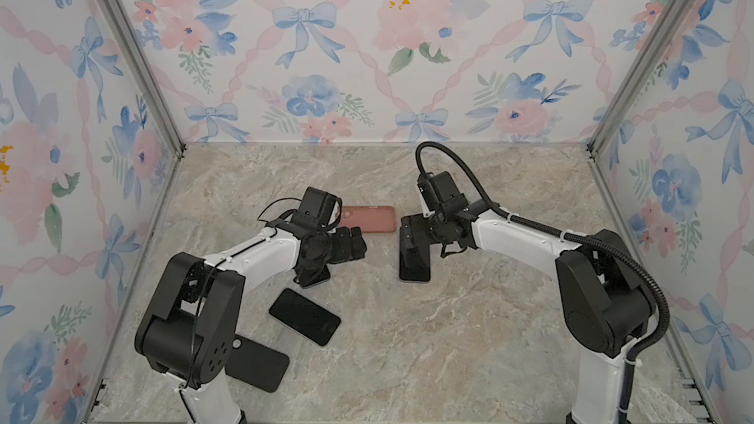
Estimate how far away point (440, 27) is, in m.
1.01
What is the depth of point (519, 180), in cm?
116.1
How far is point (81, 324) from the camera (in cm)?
84.5
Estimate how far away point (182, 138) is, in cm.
124.8
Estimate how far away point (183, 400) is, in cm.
54.9
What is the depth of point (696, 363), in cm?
91.1
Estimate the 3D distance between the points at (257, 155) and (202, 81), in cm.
23.7
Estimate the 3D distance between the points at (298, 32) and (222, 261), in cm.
65.8
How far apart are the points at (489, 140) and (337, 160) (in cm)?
44.5
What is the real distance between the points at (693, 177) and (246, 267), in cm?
92.0
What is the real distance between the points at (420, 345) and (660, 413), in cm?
45.1
